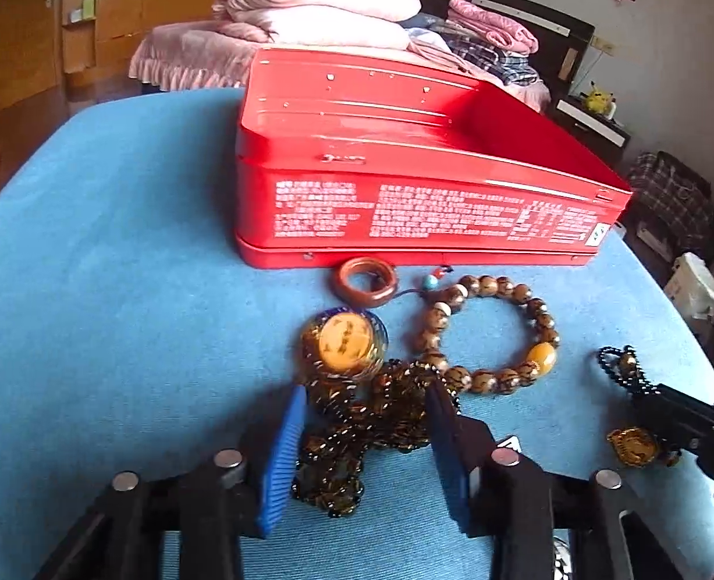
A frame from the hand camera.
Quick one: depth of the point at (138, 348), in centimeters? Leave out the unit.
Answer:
12
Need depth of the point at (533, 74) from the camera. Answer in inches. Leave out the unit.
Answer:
58
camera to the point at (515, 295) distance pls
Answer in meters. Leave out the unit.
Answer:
0.18
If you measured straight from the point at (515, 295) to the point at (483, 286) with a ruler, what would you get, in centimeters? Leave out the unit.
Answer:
2
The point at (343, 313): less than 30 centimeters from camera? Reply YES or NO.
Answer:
YES
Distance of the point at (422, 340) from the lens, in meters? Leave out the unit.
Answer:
0.15
